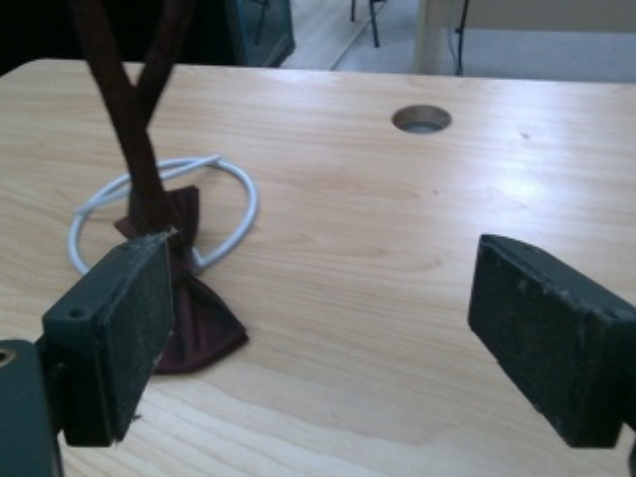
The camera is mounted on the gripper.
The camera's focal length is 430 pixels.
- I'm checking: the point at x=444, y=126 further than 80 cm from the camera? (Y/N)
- N
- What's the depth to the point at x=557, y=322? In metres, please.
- about 0.075 m
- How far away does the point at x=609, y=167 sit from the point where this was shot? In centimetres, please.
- about 30.9 cm
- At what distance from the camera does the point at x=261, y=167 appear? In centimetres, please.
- about 34.1 cm
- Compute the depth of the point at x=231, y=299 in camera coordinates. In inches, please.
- about 9.8 in
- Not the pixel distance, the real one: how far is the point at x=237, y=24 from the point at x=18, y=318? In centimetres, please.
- about 161.3 cm
